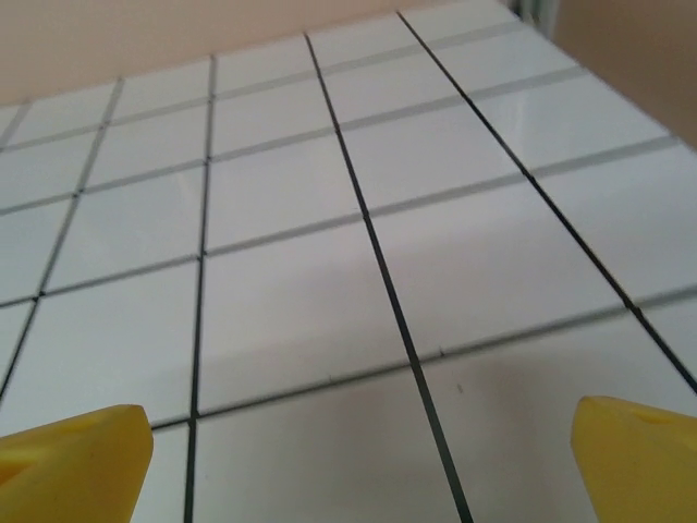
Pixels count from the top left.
Query: Need the farther of the surface at column 41, row 445 and the surface at column 164, row 356 from the camera.
Result: The surface at column 164, row 356
Query: Need the farther of the surface at column 555, row 65 and the surface at column 74, row 377 from the camera.
Result: The surface at column 555, row 65
Query: Need the farther of the surface at column 117, row 276 and the surface at column 379, row 63 from the camera.
Result: The surface at column 379, row 63
Query: Say the depth of the surface at column 131, row 130. Roughly is fine.
Result: 37 centimetres
Query: Estimate the distance that separates the surface at column 131, row 130 and the surface at column 41, row 445. Roughly is fine.
Result: 36 centimetres
Query: Estimate the distance that separates the surface at column 74, row 377 and the surface at column 164, row 356. Roughly is fine.
Result: 5 centimetres
